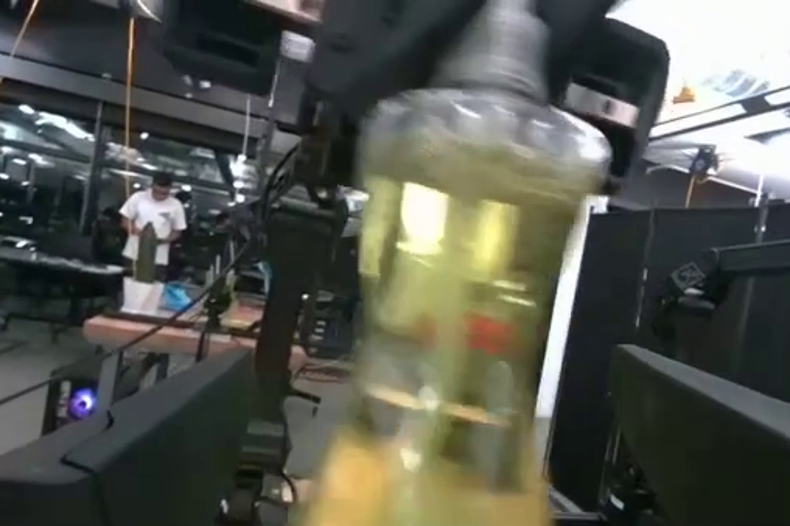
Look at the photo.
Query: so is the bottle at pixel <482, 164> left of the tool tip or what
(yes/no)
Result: No.
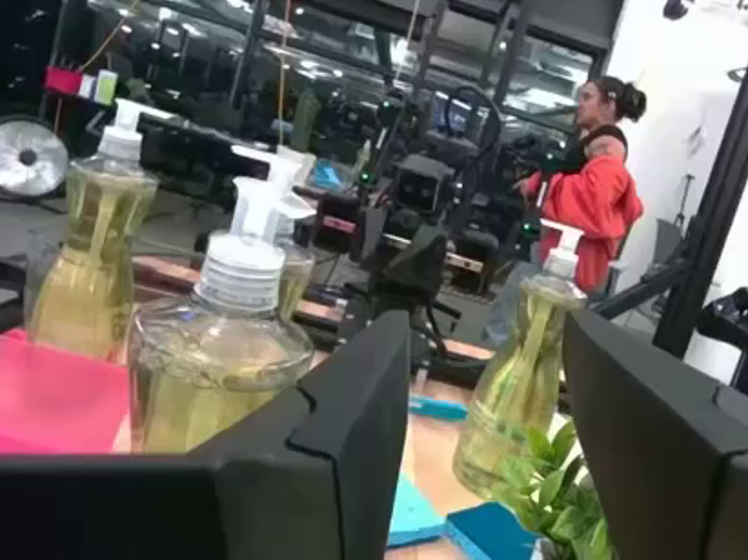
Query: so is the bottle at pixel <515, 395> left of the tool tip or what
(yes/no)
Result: No.
